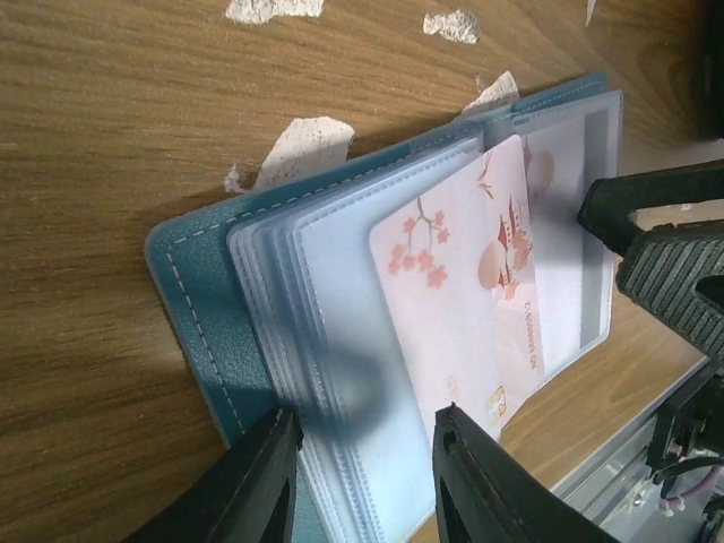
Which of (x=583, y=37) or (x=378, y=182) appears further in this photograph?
(x=583, y=37)

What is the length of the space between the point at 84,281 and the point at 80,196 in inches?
0.52

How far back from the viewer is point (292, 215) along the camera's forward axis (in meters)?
0.078

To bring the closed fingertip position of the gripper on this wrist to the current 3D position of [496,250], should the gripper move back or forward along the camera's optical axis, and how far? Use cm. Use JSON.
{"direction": "forward", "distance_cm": 2.1}

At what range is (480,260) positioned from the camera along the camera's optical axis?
11.2 centimetres

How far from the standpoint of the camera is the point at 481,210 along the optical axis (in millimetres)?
108

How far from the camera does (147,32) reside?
66 mm

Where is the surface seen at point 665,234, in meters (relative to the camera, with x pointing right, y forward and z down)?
(0.068, 0.098, -0.009)

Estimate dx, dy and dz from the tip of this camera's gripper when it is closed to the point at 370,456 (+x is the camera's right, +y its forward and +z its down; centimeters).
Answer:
(0.2, 0.6, 0.7)

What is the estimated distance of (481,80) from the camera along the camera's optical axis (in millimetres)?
116

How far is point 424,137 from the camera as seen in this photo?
10.7 cm

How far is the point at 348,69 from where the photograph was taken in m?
0.090

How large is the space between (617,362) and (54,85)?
27.0cm

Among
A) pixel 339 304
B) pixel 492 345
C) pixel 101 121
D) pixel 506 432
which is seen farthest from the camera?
pixel 506 432

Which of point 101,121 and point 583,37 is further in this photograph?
point 583,37

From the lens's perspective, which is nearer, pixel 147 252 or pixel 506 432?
pixel 147 252

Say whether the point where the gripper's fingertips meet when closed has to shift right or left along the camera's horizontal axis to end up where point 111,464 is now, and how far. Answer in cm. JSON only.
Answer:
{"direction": "left", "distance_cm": 4.5}

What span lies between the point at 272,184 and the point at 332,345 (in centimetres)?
3.3

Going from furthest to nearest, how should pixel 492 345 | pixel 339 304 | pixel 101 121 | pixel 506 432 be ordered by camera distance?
1. pixel 506 432
2. pixel 492 345
3. pixel 339 304
4. pixel 101 121

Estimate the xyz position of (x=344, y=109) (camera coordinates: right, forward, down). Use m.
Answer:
(-0.003, 0.091, -0.034)

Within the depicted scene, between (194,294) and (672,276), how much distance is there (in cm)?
10.2

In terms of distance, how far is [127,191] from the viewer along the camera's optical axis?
69mm

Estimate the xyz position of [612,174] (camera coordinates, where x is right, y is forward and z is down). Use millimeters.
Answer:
(87, 152, -35)

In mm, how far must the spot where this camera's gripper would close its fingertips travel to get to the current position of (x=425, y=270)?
38

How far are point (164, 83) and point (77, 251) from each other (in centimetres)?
2.9

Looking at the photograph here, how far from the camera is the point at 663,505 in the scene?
41.4 cm

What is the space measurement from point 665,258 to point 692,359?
0.348m
